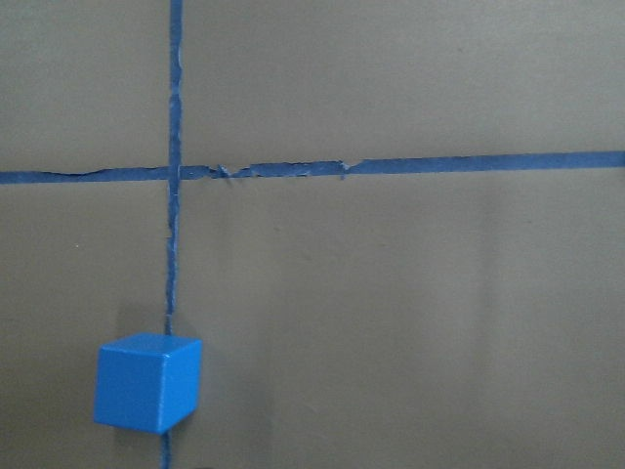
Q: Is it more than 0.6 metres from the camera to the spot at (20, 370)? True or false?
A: false
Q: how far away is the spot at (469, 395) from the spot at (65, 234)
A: 0.317 metres
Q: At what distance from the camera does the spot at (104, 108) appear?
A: 0.348 metres
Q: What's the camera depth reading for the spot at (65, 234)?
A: 0.352 metres
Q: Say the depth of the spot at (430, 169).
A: 0.300 metres
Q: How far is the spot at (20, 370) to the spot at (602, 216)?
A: 0.436 metres
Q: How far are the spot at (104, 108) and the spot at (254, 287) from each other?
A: 0.182 metres
